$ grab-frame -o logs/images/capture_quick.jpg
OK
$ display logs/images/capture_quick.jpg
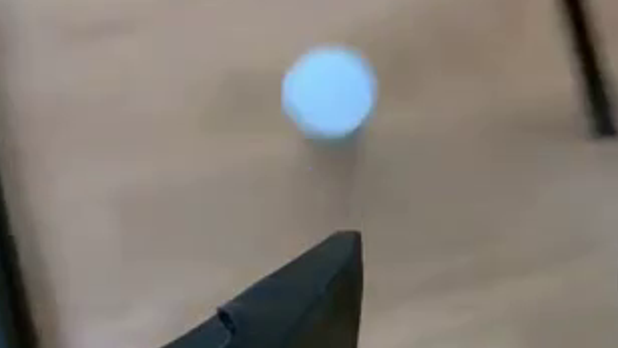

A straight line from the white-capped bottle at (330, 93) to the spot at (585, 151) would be 0.121 m long.
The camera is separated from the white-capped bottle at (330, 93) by 0.196 m.
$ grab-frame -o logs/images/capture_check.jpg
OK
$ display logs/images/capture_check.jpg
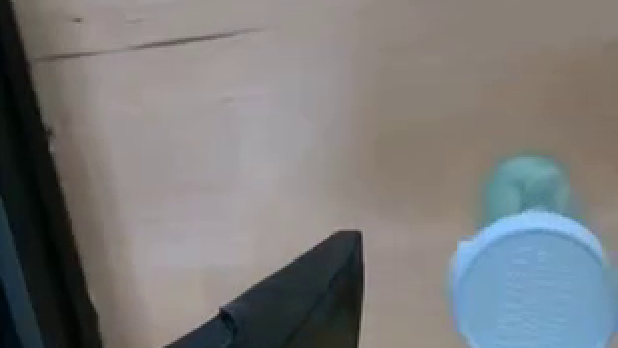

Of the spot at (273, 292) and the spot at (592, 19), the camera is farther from the spot at (592, 19).
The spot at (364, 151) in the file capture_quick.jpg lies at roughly 0.257 m from the camera.
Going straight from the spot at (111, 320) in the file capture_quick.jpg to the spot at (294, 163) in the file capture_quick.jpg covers 0.087 m.
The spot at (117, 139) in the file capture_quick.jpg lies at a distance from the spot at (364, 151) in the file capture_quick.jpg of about 0.092 m.
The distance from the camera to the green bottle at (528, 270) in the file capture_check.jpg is 0.096 m.
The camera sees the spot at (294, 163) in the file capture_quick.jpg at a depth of 0.258 m.
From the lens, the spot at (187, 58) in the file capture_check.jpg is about 0.172 m away.
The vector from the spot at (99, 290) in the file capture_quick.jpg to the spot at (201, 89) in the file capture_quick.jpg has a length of 0.083 m.
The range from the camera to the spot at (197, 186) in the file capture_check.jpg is 0.179 m.
